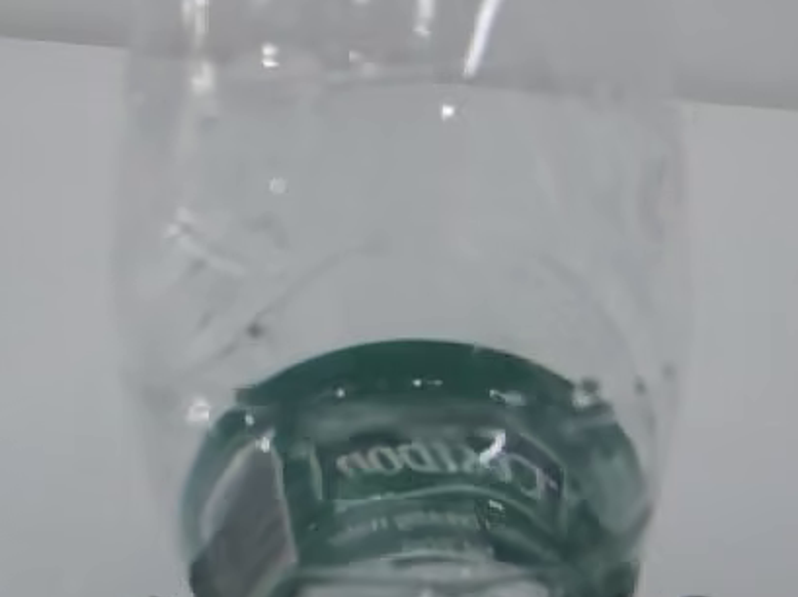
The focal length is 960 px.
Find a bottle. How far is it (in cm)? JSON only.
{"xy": [400, 297], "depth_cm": 28.4}
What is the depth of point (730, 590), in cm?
19.9
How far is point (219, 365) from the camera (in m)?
0.257
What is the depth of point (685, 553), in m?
0.206
